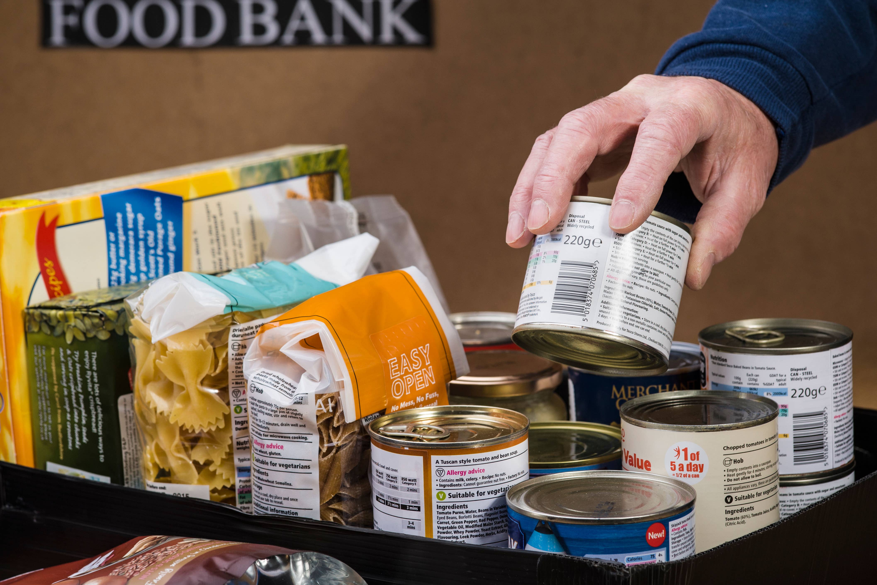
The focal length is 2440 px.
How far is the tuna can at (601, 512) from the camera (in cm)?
109.2
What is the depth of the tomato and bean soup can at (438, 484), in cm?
112.9
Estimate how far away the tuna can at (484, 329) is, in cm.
138.0
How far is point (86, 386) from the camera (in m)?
1.250
